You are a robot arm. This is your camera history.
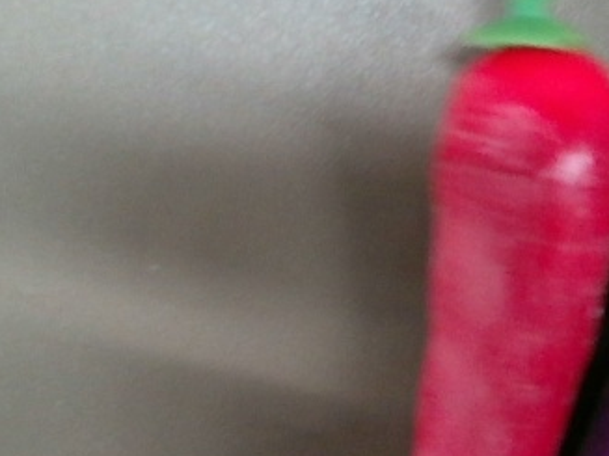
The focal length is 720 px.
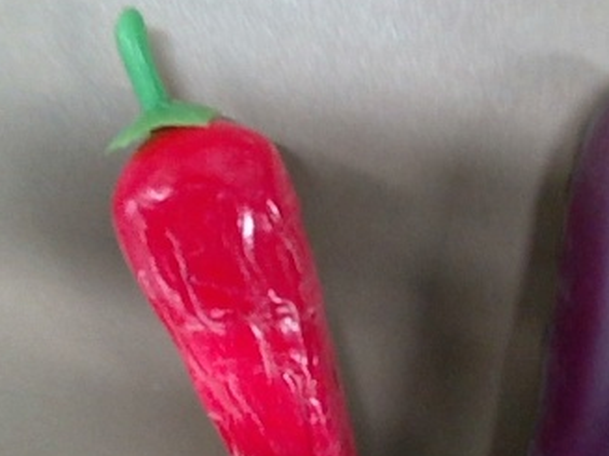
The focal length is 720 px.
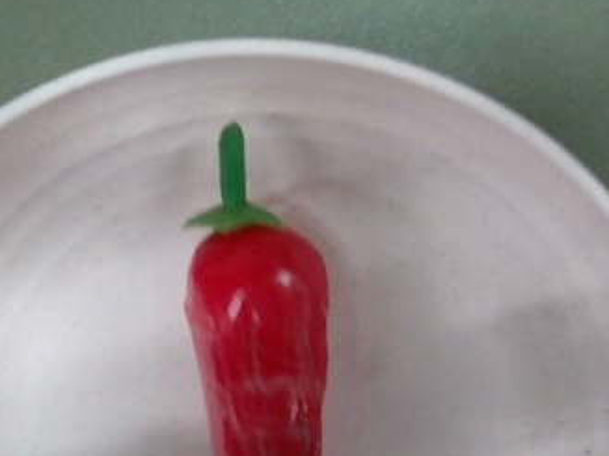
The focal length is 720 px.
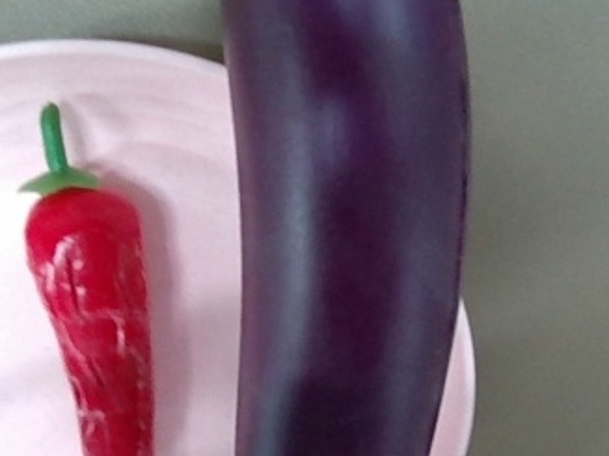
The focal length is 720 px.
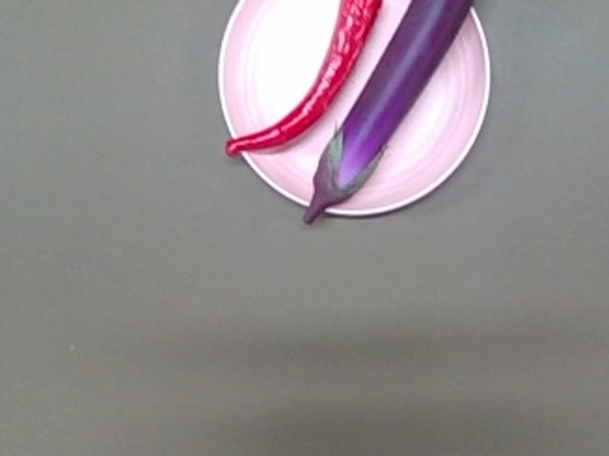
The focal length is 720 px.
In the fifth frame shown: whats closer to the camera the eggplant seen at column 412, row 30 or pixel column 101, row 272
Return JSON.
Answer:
{"result": "eggplant seen at column 412, row 30"}
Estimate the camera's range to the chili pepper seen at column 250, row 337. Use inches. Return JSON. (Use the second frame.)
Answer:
{"result_in": 4.6}
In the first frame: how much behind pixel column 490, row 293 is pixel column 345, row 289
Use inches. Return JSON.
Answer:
{"result_in": 0.9}
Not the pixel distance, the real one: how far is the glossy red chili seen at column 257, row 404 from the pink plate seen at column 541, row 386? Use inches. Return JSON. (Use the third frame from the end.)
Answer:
{"result_in": 2.6}
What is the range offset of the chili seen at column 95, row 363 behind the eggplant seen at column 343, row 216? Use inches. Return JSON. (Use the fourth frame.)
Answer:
{"result_in": 3.5}
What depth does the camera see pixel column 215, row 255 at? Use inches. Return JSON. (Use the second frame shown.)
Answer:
{"result_in": 4.4}
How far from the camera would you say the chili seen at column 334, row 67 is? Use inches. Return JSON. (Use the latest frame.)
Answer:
{"result_in": 20.8}
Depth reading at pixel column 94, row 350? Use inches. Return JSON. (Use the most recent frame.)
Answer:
{"result_in": 23.1}
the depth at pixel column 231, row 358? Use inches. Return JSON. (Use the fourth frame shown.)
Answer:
{"result_in": 8.6}
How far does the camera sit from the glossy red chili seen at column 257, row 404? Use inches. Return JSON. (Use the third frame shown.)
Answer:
{"result_in": 5.8}
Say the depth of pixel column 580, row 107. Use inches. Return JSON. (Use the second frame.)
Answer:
{"result_in": 5.3}
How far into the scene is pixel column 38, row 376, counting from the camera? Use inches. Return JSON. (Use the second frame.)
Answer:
{"result_in": 5.6}
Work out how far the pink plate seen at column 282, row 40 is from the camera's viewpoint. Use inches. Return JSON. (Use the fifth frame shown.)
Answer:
{"result_in": 21.8}
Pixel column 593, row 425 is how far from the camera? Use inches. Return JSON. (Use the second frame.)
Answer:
{"result_in": 4.7}
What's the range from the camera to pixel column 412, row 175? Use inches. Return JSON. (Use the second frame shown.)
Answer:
{"result_in": 5.4}
